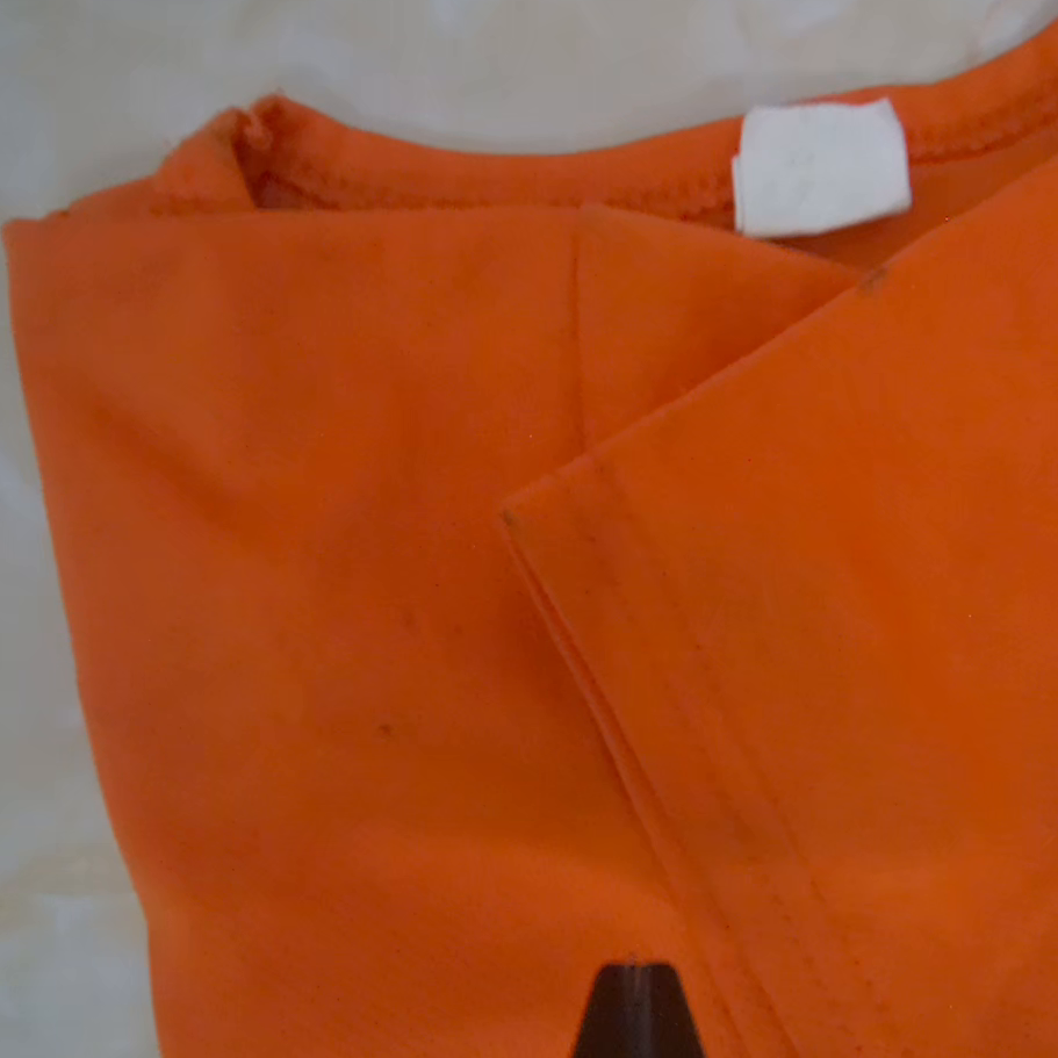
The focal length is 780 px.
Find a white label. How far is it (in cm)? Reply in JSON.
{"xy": [825, 177], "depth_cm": 12.4}
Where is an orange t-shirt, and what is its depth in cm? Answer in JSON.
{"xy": [1057, 623], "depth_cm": 12.8}
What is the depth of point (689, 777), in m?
0.122
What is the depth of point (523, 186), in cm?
12.7
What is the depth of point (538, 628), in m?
0.125
